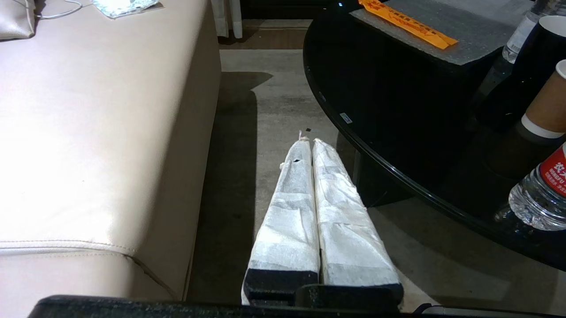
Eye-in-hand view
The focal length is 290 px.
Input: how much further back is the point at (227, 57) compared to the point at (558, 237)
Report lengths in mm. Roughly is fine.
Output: 1054 millimetres
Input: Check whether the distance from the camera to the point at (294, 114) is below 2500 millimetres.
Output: yes
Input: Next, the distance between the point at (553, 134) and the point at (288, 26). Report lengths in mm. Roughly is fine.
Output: 1419 millimetres
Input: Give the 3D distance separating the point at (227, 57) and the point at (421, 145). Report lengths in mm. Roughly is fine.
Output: 1177 millimetres
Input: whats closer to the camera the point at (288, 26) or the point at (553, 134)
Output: the point at (553, 134)
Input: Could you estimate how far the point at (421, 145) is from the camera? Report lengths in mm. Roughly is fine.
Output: 421 millimetres
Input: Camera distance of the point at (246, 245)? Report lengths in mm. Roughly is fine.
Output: 766 millimetres
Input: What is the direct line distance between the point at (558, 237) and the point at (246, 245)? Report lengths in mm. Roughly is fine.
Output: 618 millimetres
